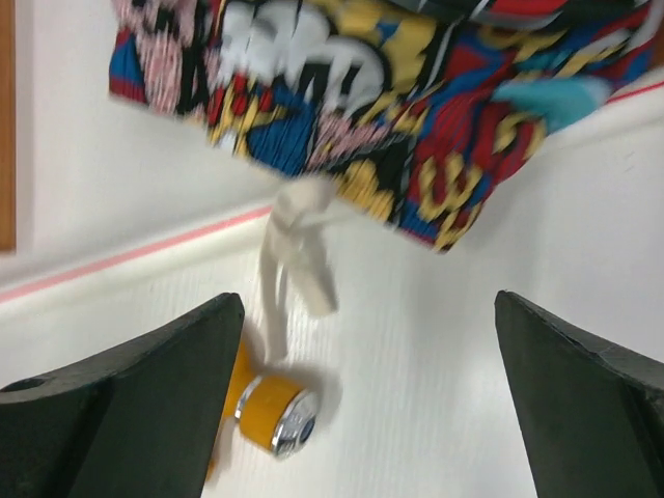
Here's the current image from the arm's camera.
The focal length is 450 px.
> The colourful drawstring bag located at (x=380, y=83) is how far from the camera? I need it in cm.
22.7 cm.
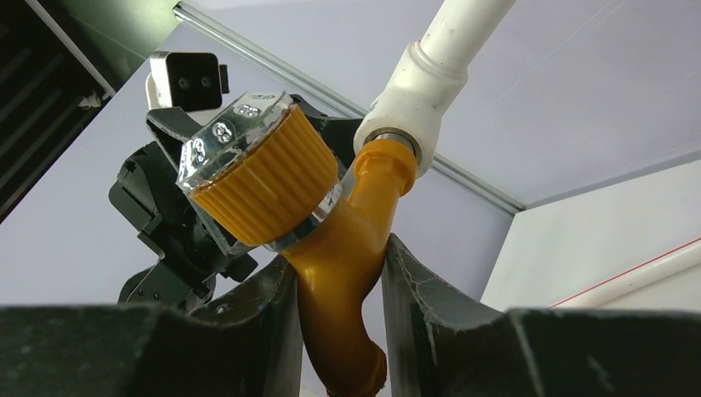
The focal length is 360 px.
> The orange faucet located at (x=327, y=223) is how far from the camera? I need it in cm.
9.9 cm.
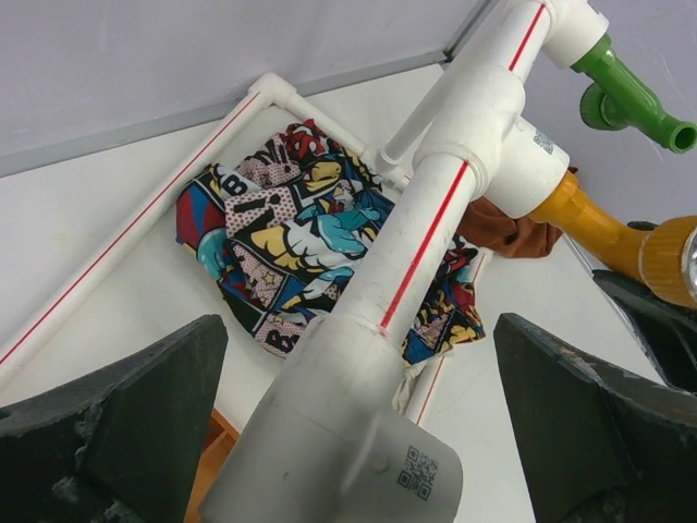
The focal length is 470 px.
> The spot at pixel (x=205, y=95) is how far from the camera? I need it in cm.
61.3 cm.
